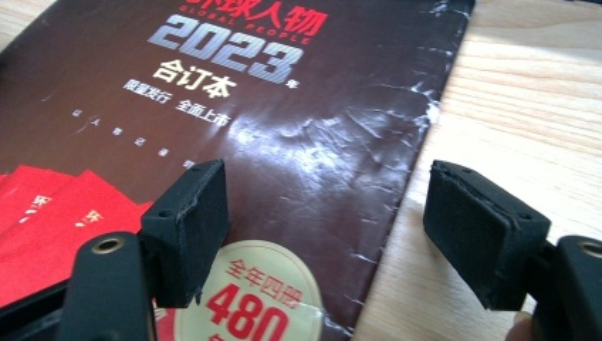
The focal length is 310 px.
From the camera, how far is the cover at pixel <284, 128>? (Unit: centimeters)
It's 12.3 cm away.
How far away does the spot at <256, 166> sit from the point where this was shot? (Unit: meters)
I'd estimate 0.117 m.
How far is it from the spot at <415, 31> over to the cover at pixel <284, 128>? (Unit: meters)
About 0.081 m apart.
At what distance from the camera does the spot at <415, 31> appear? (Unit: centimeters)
Somewhere near 14.5 cm.
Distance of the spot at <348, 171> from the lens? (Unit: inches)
The spot at <348, 171> sits about 4.5 in away.
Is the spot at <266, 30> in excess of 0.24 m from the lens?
no
